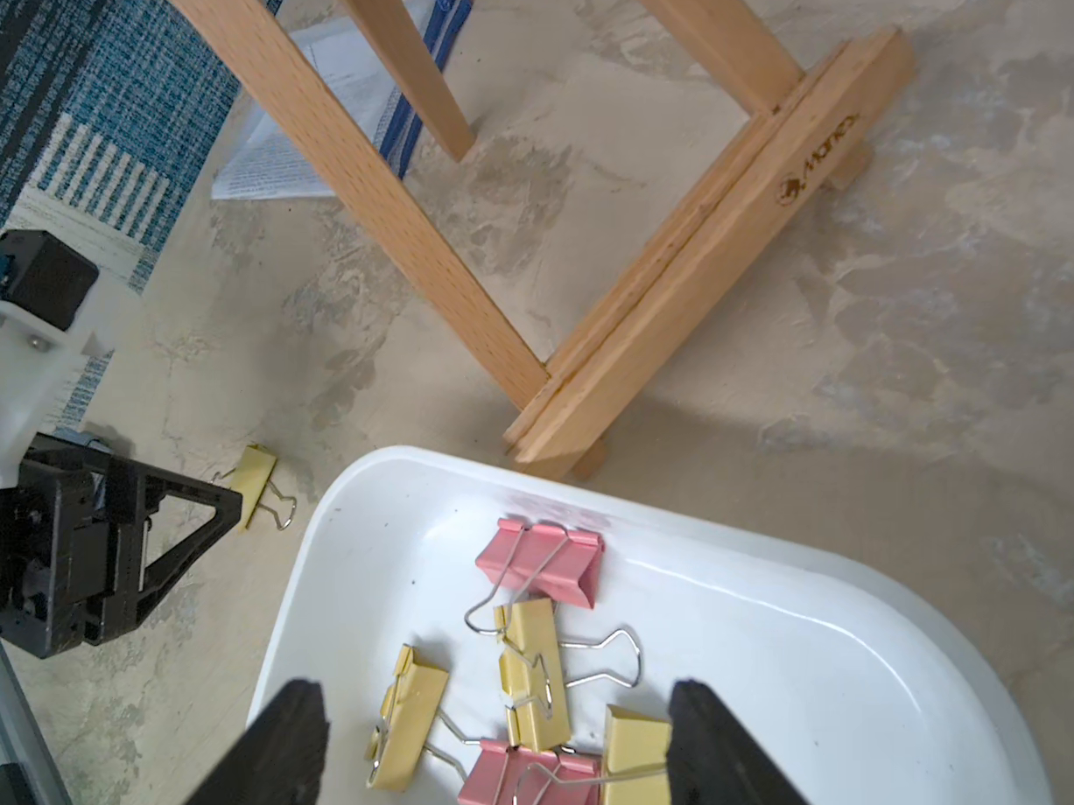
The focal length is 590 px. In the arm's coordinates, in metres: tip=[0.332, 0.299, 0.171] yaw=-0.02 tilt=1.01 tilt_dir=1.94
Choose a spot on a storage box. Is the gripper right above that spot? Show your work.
Storage box: at (846, 683)
Going straight down, the gripper lands at: (717, 699)
Offset right in the image ≈ 0.044 m
Offset up in the image ≈ 0.006 m
Image right, in the arm's axes = (cos(yaw), sin(yaw)) = (cos(-0.02), sin(-0.02)) = (1.000, -0.020)
Image up, in the arm's axes = (-sin(yaw), cos(yaw)) = (0.020, 1.000)
Move = offset right × image right + offset up × image up = 0.044 × (1.000, -0.020) + 0.006 × (0.020, 1.000) = (0.044, 0.005) m
New position = tip + move = (0.332, 0.299) + (0.044, 0.005) = (0.376, 0.304) m
Distance to move = √(0.044² + 0.005²) = 0.044 m
Lined up (within 0.02 m)? 0.044 ≥ 0.02, so no
